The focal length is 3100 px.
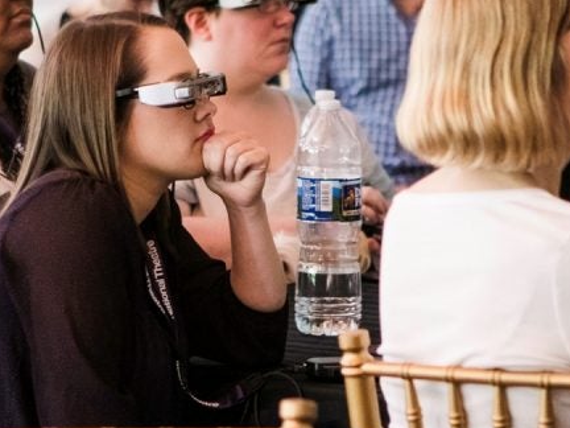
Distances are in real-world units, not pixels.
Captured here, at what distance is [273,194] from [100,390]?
2583 millimetres

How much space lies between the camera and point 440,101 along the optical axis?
11.3 feet

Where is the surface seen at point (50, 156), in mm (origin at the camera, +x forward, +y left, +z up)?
(4163, 314, 77)

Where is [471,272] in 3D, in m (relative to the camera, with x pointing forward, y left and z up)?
(3.26, -0.20, -0.06)

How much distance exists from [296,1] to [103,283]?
9.32 ft

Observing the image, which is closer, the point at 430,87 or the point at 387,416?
the point at 430,87

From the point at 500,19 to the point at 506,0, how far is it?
26 mm

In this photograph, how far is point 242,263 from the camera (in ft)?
15.5

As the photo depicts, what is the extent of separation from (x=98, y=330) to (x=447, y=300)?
0.61m

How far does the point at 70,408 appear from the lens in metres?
3.75

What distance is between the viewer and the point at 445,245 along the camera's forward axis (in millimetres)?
3336

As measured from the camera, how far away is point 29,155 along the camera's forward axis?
4.19 m

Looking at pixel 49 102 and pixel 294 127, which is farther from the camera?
pixel 294 127

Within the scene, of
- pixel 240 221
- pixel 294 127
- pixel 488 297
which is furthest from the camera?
pixel 294 127

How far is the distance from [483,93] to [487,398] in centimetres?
35

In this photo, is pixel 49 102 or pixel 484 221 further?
pixel 49 102

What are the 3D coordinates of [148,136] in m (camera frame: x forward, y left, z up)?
(4.23, 0.19, 0.11)

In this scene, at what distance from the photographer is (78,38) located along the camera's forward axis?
424 cm

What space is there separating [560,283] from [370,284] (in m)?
2.41

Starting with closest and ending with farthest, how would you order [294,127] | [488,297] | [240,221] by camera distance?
[488,297] < [240,221] < [294,127]

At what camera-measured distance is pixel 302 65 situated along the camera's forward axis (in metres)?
9.94

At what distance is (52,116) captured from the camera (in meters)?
4.14

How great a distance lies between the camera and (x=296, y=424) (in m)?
2.72
